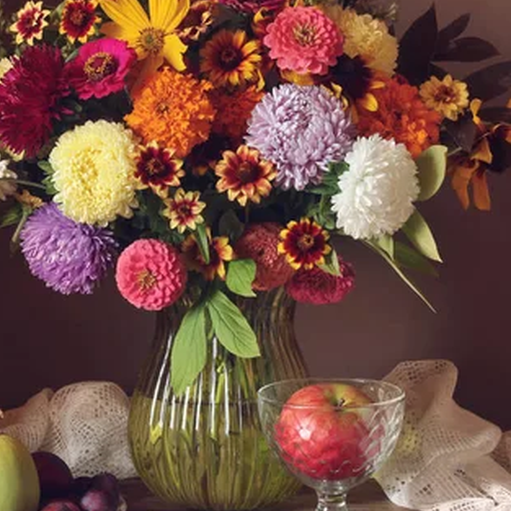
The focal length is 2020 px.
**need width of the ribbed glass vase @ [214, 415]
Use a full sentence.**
The estimated width of the ribbed glass vase @ [214, 415] is 0.5 feet.

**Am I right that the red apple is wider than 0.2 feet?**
Yes.

